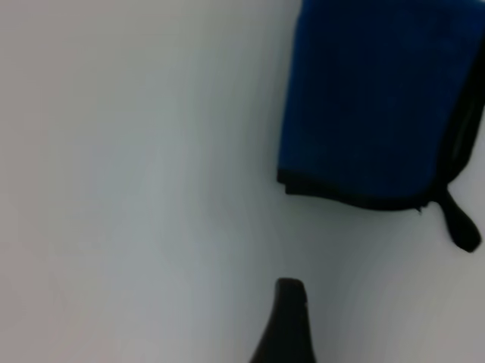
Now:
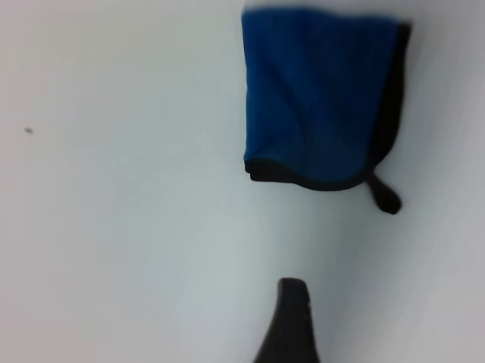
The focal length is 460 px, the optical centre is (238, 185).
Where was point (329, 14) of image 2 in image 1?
out of view
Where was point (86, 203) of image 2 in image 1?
[31, 224]
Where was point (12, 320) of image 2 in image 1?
out of view
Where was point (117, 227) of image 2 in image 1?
[75, 260]
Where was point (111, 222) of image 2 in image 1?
[68, 253]
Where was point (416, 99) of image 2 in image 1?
out of view
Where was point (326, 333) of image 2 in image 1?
out of view
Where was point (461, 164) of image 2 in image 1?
out of view
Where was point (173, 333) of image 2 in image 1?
out of view
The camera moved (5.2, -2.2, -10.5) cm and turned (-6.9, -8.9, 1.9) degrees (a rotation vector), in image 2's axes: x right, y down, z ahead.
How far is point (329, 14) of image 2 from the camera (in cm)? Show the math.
In image 1: out of view, so can't triangulate
Depth ≈ 31.0 cm
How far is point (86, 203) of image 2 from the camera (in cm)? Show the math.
In image 1: (31, 224)
Lens distortion: small
Corrected for the turn = (31, 224) rotated by (6.9, 8.9, -1.9) degrees = (113, 173)
Parallax in y = 173 − 203 = -30 px
Pixels from centre = 173 − 185 = -12 px
Depth = (focal length × move down − pixels from centre × move ahead) / parallax = (460 × (-2.2) − (-12) × (-10.5)) / (-30) = (-1012 − 126) / (-30) = -1138 / (-30) = 37.9 cm
